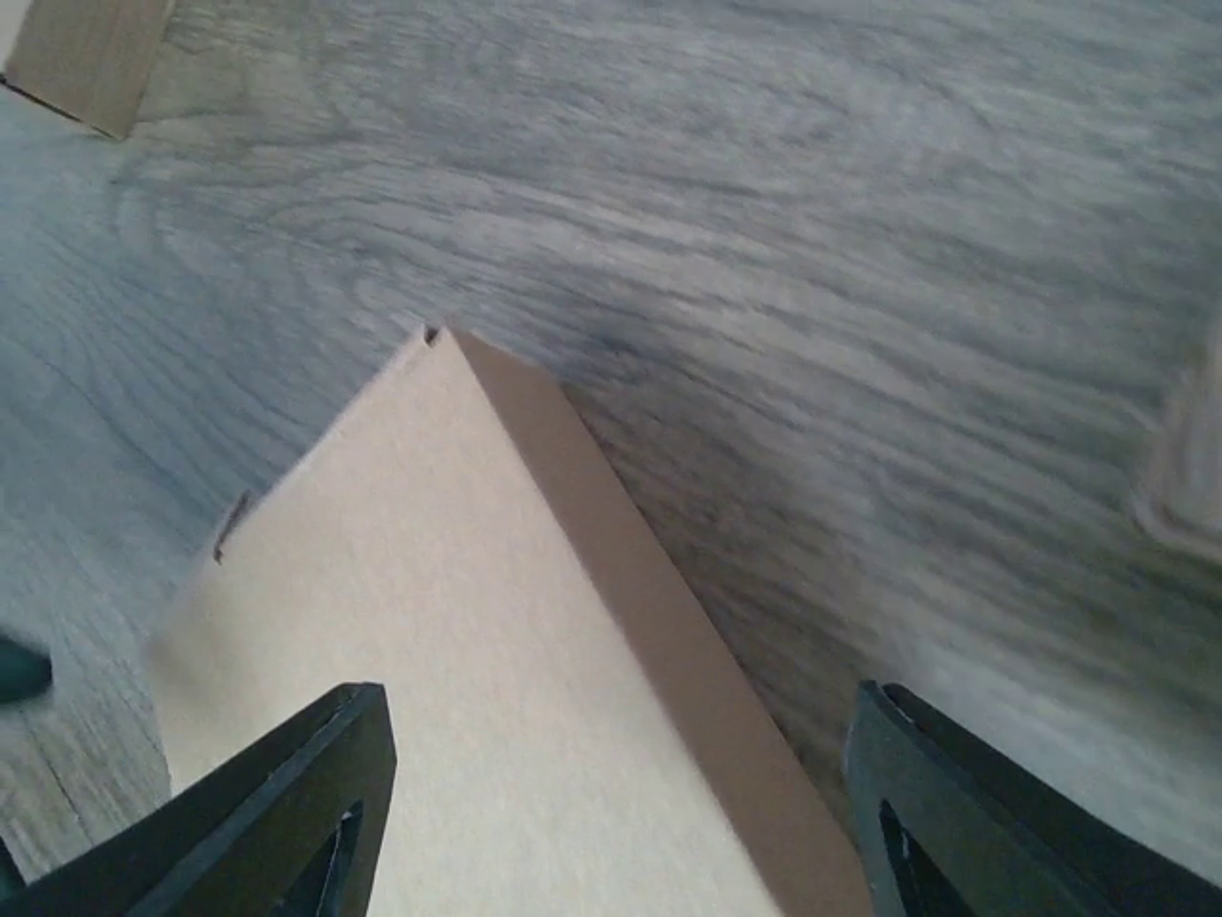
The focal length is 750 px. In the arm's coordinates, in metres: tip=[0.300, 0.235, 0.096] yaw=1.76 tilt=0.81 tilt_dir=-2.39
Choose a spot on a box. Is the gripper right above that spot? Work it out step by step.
Box: pixel (455, 553)
Going straight down, the gripper lands at: (802, 686)
Error right in the image ≈ -0.057 m
Error up in the image ≈ 0.027 m
Image right, in the arm's axes = (cos(yaw), sin(yaw)) = (cos(1.76), sin(1.76)) = (-0.188, 0.982)
Image up, in the arm's axes = (-sin(yaw), cos(yaw)) = (-0.982, -0.188)
Move = error right * image right + error up * image up = -0.057 * (-0.188, 0.982) + 0.027 * (-0.982, -0.188) = (-0.016, -0.061) m
Goal = tip + move = (0.300, 0.235) + (-0.016, -0.061) = (0.284, 0.174) m
Length of the move = sqrt((-0.016)^2 + (-0.061)^2) = 0.063 m
Lined up (within 0.02 m)? 0.063 >= 0.02, so no
